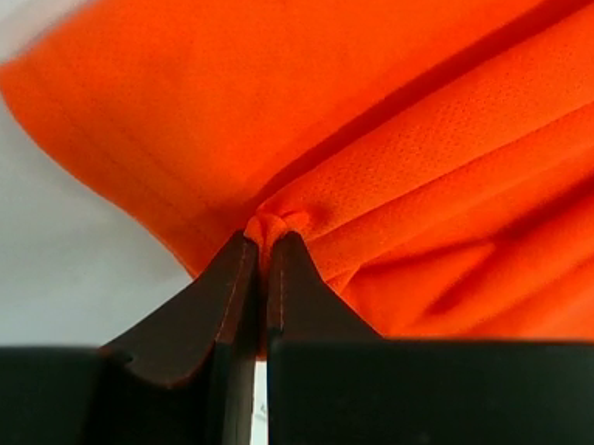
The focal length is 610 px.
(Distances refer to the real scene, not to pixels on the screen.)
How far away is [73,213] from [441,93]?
0.327 feet

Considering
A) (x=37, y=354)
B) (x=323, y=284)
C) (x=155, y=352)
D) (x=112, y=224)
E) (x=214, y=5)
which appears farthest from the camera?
(x=112, y=224)

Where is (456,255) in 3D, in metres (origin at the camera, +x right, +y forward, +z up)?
(0.050, 0.190, -0.010)

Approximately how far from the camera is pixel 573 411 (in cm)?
3.3

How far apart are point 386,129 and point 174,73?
0.056 meters

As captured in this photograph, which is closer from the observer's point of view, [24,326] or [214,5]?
[214,5]

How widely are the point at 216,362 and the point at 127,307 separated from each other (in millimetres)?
101

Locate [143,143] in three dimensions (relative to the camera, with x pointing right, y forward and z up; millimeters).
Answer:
(-36, 141, 19)

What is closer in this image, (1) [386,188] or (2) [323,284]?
(2) [323,284]

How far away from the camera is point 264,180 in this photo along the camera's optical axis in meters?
0.154

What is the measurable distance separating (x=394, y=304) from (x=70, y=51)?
11.5cm

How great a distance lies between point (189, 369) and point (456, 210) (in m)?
0.122

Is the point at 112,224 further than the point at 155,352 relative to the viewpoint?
Yes

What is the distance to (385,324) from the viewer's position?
0.610 feet

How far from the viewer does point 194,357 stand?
0.076 meters

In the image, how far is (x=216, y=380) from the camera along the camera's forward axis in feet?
0.275

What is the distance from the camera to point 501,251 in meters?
0.193

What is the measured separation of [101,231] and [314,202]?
57 mm

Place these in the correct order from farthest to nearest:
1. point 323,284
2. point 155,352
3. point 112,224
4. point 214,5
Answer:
point 112,224 → point 214,5 → point 323,284 → point 155,352

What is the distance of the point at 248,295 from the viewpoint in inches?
4.58

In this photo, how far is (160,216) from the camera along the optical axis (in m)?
0.153

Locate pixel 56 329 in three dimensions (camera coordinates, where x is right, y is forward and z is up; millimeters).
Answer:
(-69, 174, -30)

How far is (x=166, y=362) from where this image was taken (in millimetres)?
73
